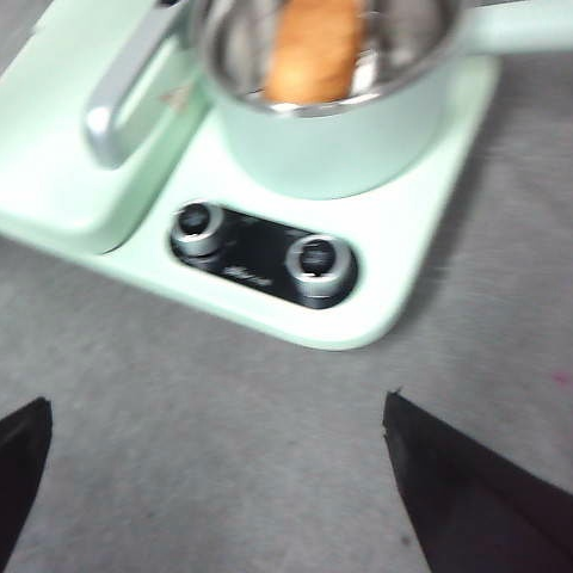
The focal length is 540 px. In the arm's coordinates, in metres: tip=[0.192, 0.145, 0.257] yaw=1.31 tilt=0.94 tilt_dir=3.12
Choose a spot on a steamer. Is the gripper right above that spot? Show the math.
Steamer: at (332, 131)
Going straight down, the gripper lands at: (338, 529)
Error right in the picture ≈ 0.031 m
Error up in the picture ≈ 0.184 m
Picture right, in the arm's axes = (cos(yaw), sin(yaw)) = (cos(1.31), sin(1.31)) = (0.258, 0.966)
Picture up, in the arm's axes = (-sin(yaw), cos(yaw)) = (-0.966, 0.258)
Move = error right × picture right + error up × picture up = 0.031 × (0.258, 0.966) + 0.184 × (-0.966, 0.258) = (-0.170, 0.077) m
Goal = tip + move = (0.192, 0.145) + (-0.170, 0.077) = (0.022, 0.222) m
Length of the move = √((-0.170)² + 0.077²) = 0.187 m
Lined up (within 0.02 m)? 0.187 ≥ 0.02, so no
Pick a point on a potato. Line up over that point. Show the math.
Potato: at (313, 48)
Going straight down, the gripper lands at: (338, 529)
Error right in the picture ≈ 0.027 m, after correcting for the viewing angle (in raw pixels, the point is left of the landing spot)
Error up in the picture ≈ 0.231 m
Picture right, in the arm's axes = (cos(yaw), sin(yaw)) = (cos(1.31), sin(1.31)) = (0.258, 0.966)
Picture up, in the arm's axes = (-sin(yaw), cos(yaw)) = (-0.966, 0.258)
Move = error right × picture right + error up × picture up = 0.027 × (0.258, 0.966) + 0.231 × (-0.966, 0.258) = (-0.216, 0.086) m
Goal = tip + move = (0.192, 0.145) + (-0.216, 0.086) = (-0.024, 0.231) m
Length of the move = √((-0.216)² + 0.086²) = 0.232 m
Lined up before the move (within 0.02 m)? 0.232 ≥ 0.02, so no
